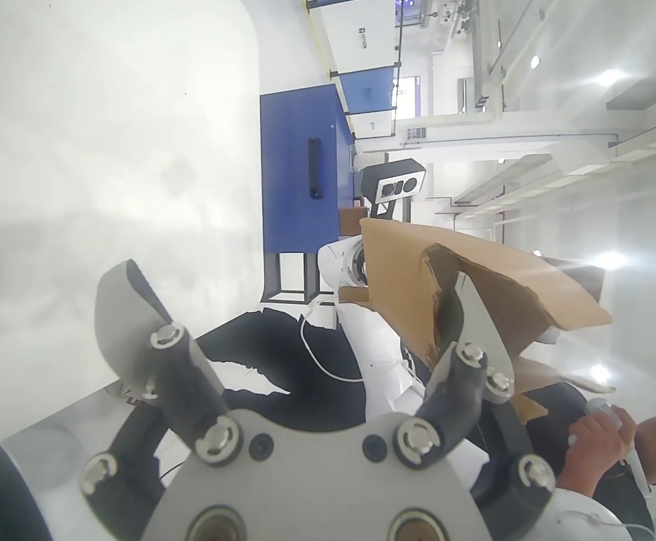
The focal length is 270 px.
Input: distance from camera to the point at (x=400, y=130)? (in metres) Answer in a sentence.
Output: The point at (x=400, y=130) appears at a camera distance of 5.872 m.
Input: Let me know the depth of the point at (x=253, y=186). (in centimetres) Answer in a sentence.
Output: The z-distance from the camera to the point at (x=253, y=186) is 54.0 cm.
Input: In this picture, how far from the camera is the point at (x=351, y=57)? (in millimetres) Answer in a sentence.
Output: From the lens, the point at (x=351, y=57) is about 3889 mm away.
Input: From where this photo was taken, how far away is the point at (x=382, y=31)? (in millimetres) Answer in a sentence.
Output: The distance between the lens and the point at (x=382, y=31) is 3404 mm.
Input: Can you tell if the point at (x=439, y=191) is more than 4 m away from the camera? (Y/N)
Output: Y
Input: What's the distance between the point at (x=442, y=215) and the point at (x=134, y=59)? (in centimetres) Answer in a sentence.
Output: The direct distance between the point at (x=442, y=215) and the point at (x=134, y=59) works out to 743.1 cm.
